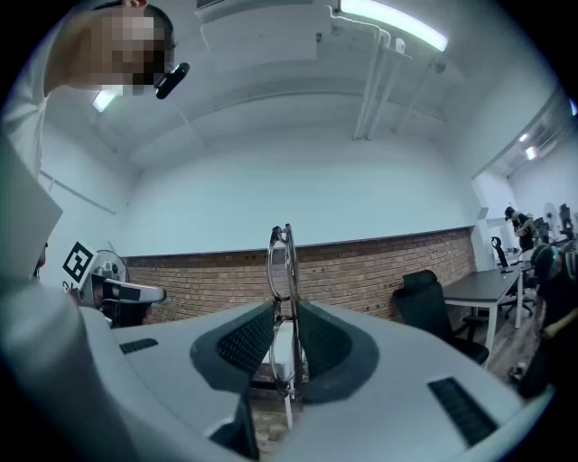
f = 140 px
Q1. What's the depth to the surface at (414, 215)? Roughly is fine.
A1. From where the picture was taken, the surface at (414, 215) is about 1137 mm away.

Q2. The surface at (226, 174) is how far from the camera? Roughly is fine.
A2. The distance between the camera and the surface at (226, 174) comes out to 1455 mm.

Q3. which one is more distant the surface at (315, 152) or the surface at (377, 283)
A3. Of the surface at (315, 152) and the surface at (377, 283), the camera is farther from the surface at (315, 152).

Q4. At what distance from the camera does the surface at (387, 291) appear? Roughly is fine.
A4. From where the picture was taken, the surface at (387, 291) is about 1077 mm away.

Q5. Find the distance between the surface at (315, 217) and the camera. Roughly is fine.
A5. The depth at the surface at (315, 217) is 1216 mm.

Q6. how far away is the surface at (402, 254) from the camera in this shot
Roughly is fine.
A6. From where the picture was taken, the surface at (402, 254) is about 1163 mm away.

